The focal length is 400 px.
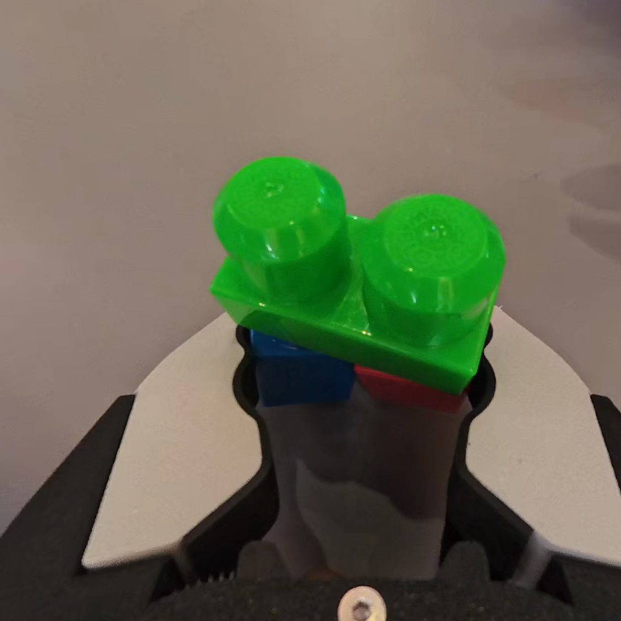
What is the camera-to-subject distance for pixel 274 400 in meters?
0.131

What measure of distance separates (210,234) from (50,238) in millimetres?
68

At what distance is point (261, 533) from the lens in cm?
7.4

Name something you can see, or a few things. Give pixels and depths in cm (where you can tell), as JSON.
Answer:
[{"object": "red block", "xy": [407, 391]}, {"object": "blue block", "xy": [300, 376], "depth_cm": 11.6}, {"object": "green two-stud block", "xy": [356, 263]}]

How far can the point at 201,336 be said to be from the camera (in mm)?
112

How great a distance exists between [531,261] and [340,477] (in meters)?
0.124

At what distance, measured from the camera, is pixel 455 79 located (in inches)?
8.29

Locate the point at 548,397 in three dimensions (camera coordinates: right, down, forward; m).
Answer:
(0.052, 0.019, 0.079)

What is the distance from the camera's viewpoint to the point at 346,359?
9.9 centimetres

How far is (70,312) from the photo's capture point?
179mm

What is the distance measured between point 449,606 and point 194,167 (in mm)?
200

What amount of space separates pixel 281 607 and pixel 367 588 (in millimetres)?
11

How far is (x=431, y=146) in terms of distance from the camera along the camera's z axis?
0.196 meters

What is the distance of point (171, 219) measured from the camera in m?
0.193

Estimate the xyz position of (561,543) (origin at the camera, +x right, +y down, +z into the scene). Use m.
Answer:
(0.038, 0.035, 0.053)
